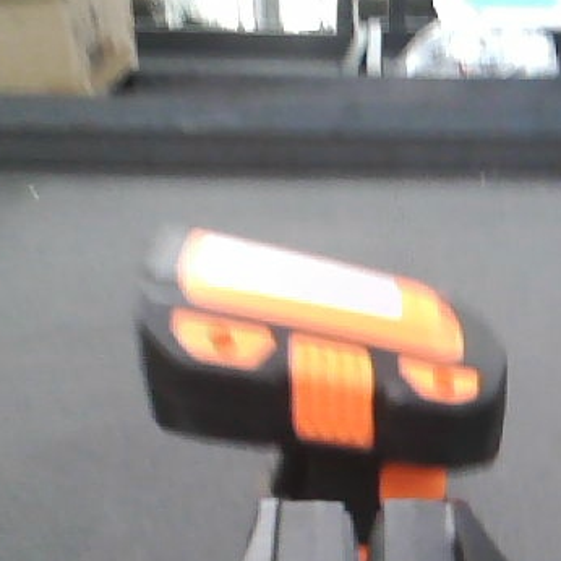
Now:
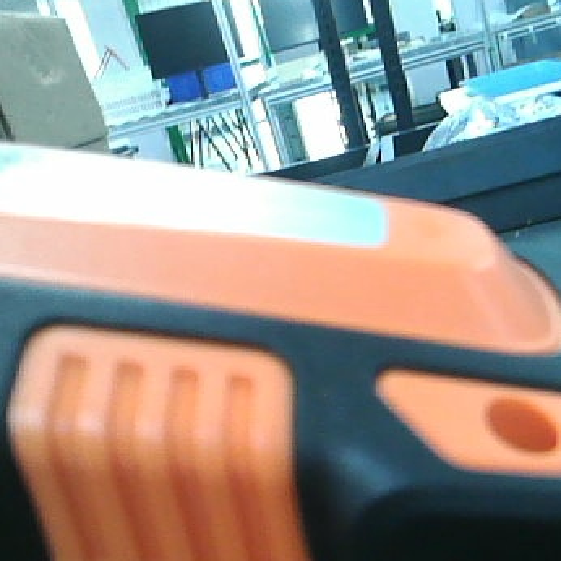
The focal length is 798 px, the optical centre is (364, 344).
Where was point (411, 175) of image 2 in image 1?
[408, 112]
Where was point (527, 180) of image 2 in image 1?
[503, 135]
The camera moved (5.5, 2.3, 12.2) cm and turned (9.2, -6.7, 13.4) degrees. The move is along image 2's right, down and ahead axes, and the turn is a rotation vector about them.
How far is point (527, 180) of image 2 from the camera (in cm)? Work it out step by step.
Same point in image 1: (503, 135)
Lens distortion: small
Without the rotation = (503, 135) rotated by (-9.2, 6.7, -13.4) degrees = (557, 226)
Parallax in y = 226 - 180 = 46 px
Pixels from centre = 226 - 344 = -118 px
Depth = (focal length * move down - pixels from centre * move ahead) / parallax = (798 * 2.3 - (-118) * 12.2) / 46 = (1835.4 - (-1439.6)) / 46 = 3275 / 46 = 71.2 cm
